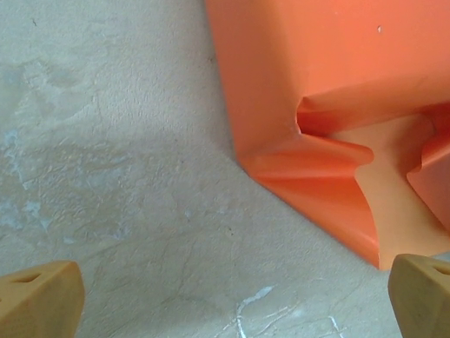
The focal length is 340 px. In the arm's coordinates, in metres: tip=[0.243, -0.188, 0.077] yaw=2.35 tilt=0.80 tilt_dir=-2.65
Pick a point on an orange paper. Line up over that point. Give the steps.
Orange paper: pixel (364, 55)
Where the gripper would land: (193, 266)
Gap right in the picture ≈ 0.041 m
Gap up in the picture ≈ 0.068 m
Picture right, in the arm's axes = (cos(yaw), sin(yaw)) = (cos(2.35), sin(2.35)) = (-0.703, 0.711)
Picture up, in the arm's axes = (-sin(yaw), cos(yaw)) = (-0.711, -0.703)
Move = gap right * picture right + gap up * picture up = 0.041 * (-0.703, 0.711) + 0.068 * (-0.711, -0.703) = (-0.077, -0.019) m
New position = tip + move = (0.243, -0.188) + (-0.077, -0.019) = (0.166, -0.207) m
Distance to move = sqrt((-0.077)^2 + (-0.019)^2) = 0.079 m
Already lined up (within 0.02 m)? 0.079 >= 0.02, so no
